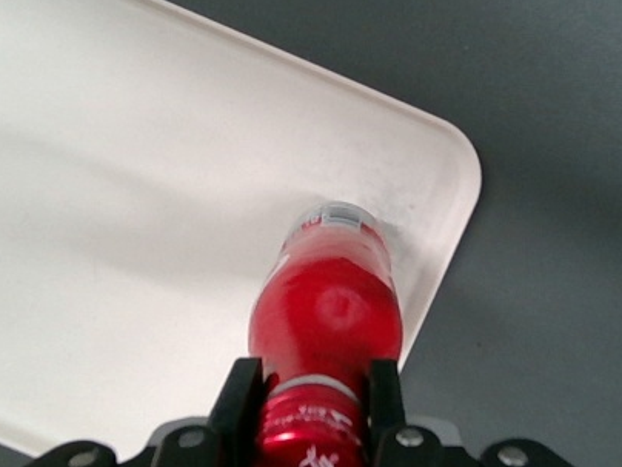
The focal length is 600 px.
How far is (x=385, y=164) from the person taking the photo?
33.1cm

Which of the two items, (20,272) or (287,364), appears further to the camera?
(20,272)

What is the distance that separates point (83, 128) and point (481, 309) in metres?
0.249

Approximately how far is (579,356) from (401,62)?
20.0 cm

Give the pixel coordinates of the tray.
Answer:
[77, 156]

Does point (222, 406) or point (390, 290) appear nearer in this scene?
point (222, 406)

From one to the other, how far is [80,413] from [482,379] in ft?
0.777

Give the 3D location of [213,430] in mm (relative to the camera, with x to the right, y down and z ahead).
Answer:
(-19, 38, 120)

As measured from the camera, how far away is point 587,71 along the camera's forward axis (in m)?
0.318

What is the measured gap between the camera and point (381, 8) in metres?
0.319

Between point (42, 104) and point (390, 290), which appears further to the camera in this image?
point (42, 104)

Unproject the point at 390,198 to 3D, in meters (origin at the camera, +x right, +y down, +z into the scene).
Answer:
(0.045, -0.020, 0.334)

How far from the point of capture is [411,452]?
10.5 centimetres

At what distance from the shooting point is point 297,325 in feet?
0.563

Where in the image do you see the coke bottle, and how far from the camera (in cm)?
[324,318], 17.4 cm

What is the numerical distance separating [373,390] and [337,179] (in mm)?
211

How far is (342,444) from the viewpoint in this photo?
0.421 feet

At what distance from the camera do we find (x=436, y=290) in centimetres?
33.9

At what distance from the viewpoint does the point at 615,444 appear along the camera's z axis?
1.154 ft
